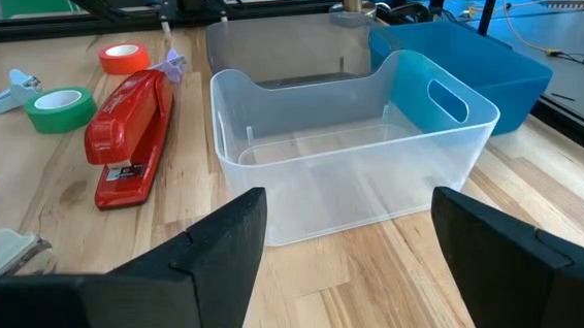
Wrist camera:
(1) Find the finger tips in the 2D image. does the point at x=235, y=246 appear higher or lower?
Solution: lower
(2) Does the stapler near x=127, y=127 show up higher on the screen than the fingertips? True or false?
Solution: true
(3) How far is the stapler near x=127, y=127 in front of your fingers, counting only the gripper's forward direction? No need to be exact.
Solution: ~6 inches
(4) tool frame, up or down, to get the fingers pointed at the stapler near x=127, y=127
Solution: down
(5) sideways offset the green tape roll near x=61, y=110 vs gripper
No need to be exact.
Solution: 11 inches to the left
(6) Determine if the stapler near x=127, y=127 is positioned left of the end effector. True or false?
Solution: true
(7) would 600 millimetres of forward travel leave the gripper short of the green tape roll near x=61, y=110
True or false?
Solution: false
